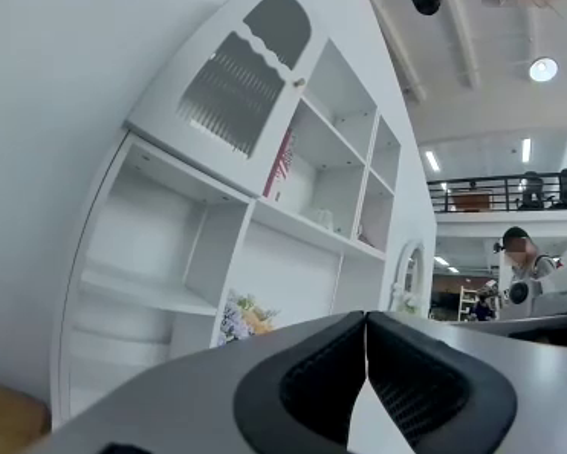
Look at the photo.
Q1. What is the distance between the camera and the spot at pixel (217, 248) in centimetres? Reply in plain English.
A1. The spot at pixel (217, 248) sits 56.0 cm from the camera.

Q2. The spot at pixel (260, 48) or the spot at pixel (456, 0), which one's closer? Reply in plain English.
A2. Between the spot at pixel (260, 48) and the spot at pixel (456, 0), the nearer to the camera turns out to be the spot at pixel (260, 48).

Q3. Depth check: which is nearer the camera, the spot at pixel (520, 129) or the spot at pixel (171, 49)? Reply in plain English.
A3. In the comparison between the spot at pixel (520, 129) and the spot at pixel (171, 49), the closer to the camera is the spot at pixel (171, 49).

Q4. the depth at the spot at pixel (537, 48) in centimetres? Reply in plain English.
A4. Seen from the camera, the spot at pixel (537, 48) lies at a depth of 197.8 cm.

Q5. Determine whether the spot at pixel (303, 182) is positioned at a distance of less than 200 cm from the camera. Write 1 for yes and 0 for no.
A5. 1

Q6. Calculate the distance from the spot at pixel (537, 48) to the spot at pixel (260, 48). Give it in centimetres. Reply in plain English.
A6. The real-world distance between the spot at pixel (537, 48) and the spot at pixel (260, 48) is approximately 622.8 cm.

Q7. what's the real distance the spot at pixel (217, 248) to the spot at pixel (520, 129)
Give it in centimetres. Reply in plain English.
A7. The vector from the spot at pixel (217, 248) to the spot at pixel (520, 129) has a length of 639.4 cm.

